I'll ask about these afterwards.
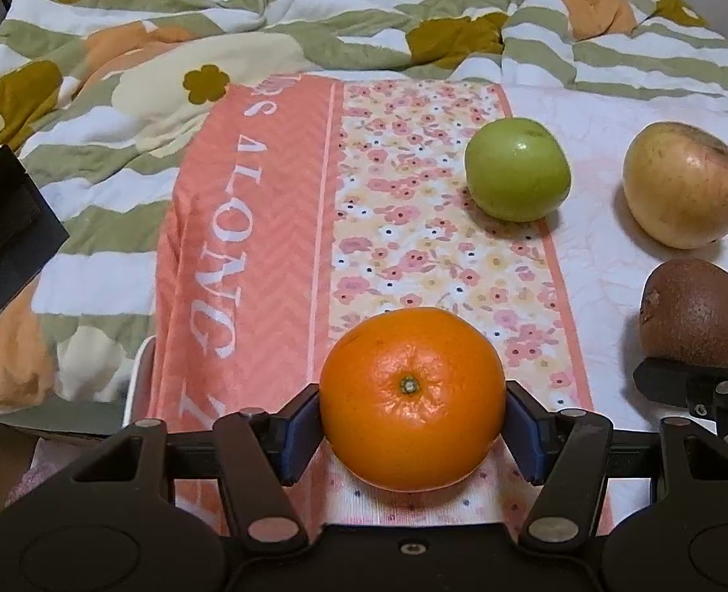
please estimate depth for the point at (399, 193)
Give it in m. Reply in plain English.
Seen from the camera, the point at (399, 193) lies at a depth of 0.245 m.
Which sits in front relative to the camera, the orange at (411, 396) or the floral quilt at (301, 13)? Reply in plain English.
For the orange at (411, 396) versus the floral quilt at (301, 13), closer to the camera is the orange.
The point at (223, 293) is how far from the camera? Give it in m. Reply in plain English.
Looking through the camera, the point at (223, 293) is about 0.212 m away.
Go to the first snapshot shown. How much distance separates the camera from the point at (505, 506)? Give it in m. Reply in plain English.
Along the camera's viewing axis, the point at (505, 506) is 0.160 m out.
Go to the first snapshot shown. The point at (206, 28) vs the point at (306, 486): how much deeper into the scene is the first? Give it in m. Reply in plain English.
Subtracting the depth of the point at (306, 486) from that of the point at (206, 28) gives 0.522 m.
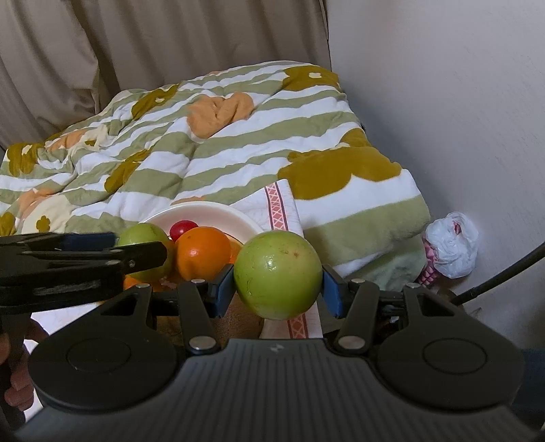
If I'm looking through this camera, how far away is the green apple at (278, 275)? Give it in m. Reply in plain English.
The range from the camera to the green apple at (278, 275) is 0.114 m.
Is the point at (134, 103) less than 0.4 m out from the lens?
no
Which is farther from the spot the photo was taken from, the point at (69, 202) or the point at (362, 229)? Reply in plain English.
Of the point at (69, 202) and the point at (362, 229), the more remote from the camera is the point at (69, 202).
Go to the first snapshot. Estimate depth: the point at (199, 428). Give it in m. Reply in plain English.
The photo places the point at (199, 428) at a depth of 0.166 m.
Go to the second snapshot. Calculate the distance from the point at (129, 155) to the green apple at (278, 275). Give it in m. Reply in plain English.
The straight-line distance between the point at (129, 155) and the green apple at (278, 275) is 0.806 m.
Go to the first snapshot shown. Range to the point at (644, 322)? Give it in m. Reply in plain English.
From where the picture was taken, the point at (644, 322) is about 0.169 m away.
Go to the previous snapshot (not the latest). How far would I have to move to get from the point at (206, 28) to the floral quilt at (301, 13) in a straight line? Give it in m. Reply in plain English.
The Euclidean distance from the point at (206, 28) to the floral quilt at (301, 13) measures 0.168 m.
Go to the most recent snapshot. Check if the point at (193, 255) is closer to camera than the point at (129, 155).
yes
